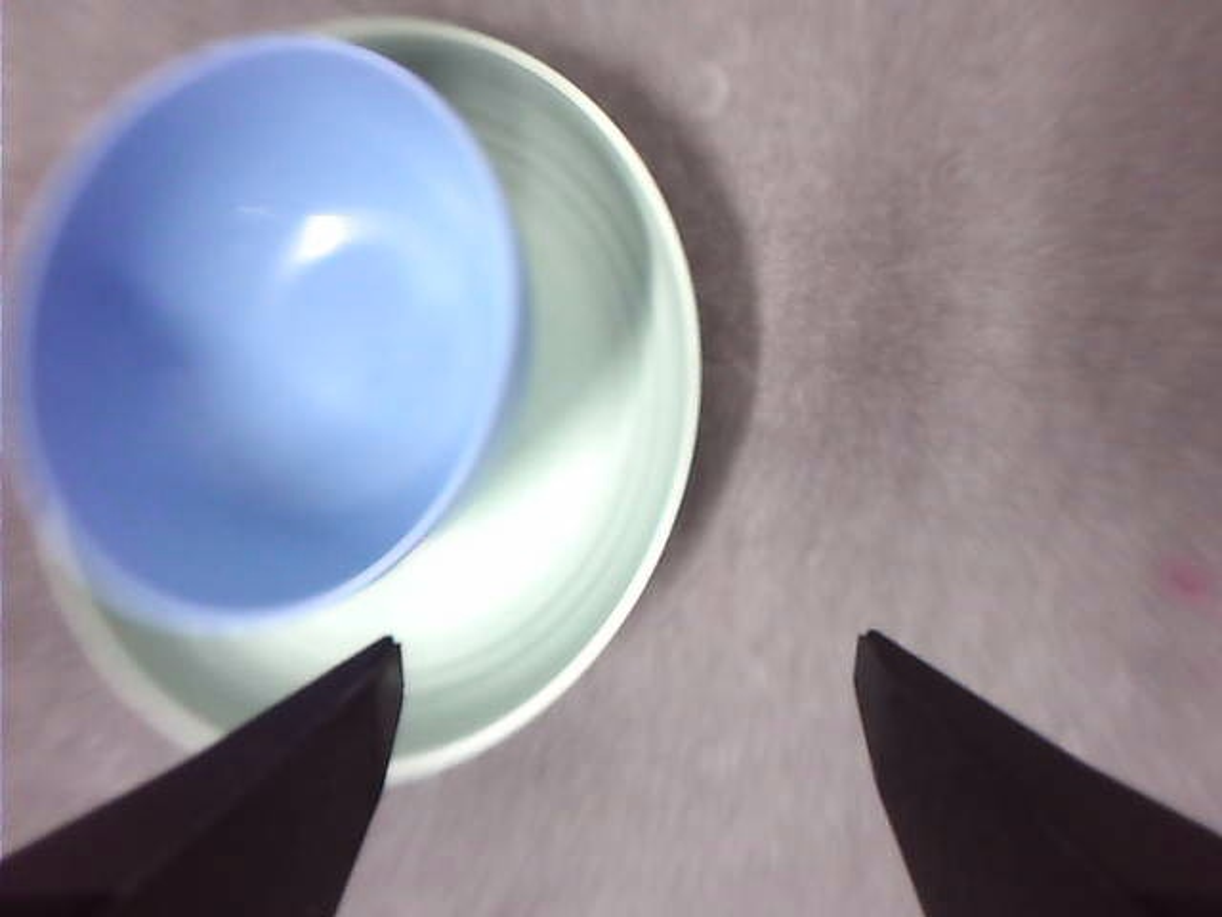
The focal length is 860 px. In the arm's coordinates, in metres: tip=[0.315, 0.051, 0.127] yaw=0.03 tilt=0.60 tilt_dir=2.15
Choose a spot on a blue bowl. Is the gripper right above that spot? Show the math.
Blue bowl: at (273, 295)
Spot straight below the gripper: (759, 624)
Offset right in the picture ≈ -0.142 m
Offset up in the picture ≈ 0.094 m
Picture right, in the arm's axes = (cos(yaw), sin(yaw)) = (cos(0.03), sin(0.03)) = (1.000, 0.030)
Picture up, in the arm's axes = (-sin(yaw), cos(yaw)) = (-0.030, 1.000)
Move = offset right * picture right + offset up * picture up = -0.142 * (1.000, 0.030) + 0.094 * (-0.030, 1.000) = (-0.145, 0.090) m
New position = tip + move = (0.315, 0.051) + (-0.145, 0.090) = (0.170, 0.141) m
Length of the move = sqrt((-0.145)^2 + 0.090^2) = 0.171 m
Lined up (within 0.02 m)? 0.171 >= 0.02, so no
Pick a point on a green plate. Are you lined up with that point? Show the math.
Green plate: at (516, 593)
Spot straight below the gripper: (759, 624)
Offset right in the picture ≈ -0.064 m
Offset up in the picture ≈ 0.007 m
Picture right, in the arm's axes = (cos(yaw), sin(yaw)) = (cos(0.03), sin(0.03)) = (1.000, 0.030)
Picture up, in the arm's axes = (-sin(yaw), cos(yaw)) = (-0.030, 1.000)
Move = offset right * picture right + offset up * picture up = -0.064 * (1.000, 0.030) + 0.007 * (-0.030, 1.000) = (-0.064, 0.005) m
New position = tip + move = (0.315, 0.051) + (-0.064, 0.005) = (0.251, 0.056) m
Length of the move = sqrt((-0.064)^2 + 0.005^2) = 0.064 m
Lined up (within 0.02 m)? 0.064 >= 0.02, so no
